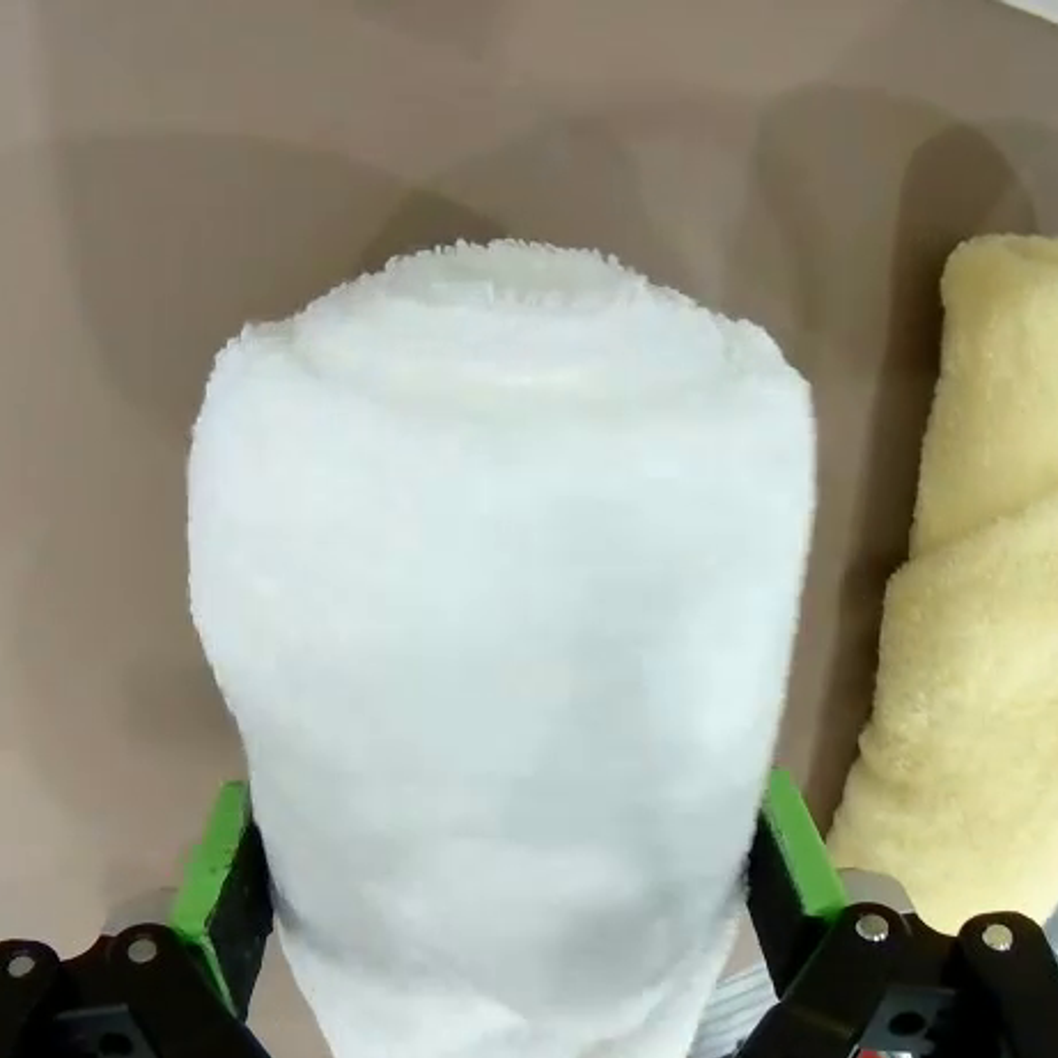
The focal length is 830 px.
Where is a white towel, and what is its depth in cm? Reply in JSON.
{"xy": [501, 691], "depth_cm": 8.5}
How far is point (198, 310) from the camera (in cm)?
12.5
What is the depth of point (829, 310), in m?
0.16
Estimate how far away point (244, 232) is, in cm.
12.2
